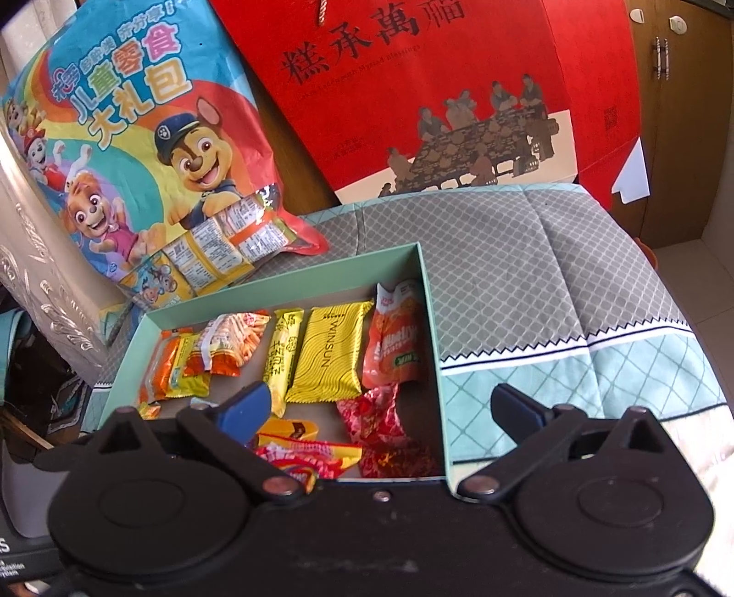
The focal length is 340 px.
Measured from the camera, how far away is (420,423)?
0.250m

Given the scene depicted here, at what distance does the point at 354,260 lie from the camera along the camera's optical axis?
1.082 ft

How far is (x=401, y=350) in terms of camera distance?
28.6cm

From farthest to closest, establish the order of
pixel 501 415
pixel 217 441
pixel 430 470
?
1. pixel 430 470
2. pixel 501 415
3. pixel 217 441

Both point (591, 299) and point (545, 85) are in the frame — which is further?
point (545, 85)

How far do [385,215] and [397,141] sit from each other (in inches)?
3.91

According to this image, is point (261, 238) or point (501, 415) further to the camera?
point (261, 238)

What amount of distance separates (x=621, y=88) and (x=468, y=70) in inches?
10.77

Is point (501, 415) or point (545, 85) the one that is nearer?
point (501, 415)

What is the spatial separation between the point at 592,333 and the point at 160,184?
1.724ft

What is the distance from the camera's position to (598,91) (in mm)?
341

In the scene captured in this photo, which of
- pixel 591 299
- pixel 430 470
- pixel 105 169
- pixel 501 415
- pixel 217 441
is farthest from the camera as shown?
pixel 105 169

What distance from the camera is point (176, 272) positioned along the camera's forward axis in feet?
1.390

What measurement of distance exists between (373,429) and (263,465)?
0.185 m

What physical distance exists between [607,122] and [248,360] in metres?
0.597

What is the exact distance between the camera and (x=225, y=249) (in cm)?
41.2

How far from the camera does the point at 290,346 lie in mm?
326

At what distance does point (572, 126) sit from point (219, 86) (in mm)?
464

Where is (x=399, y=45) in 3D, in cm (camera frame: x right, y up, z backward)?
(2.3, 28.8, -30.2)

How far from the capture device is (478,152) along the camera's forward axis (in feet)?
1.341

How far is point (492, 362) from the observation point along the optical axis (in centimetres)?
27.1

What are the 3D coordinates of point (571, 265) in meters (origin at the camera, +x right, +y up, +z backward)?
(0.196, 0.038, -0.307)

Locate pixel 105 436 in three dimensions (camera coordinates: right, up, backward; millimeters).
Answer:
(-69, -33, -60)
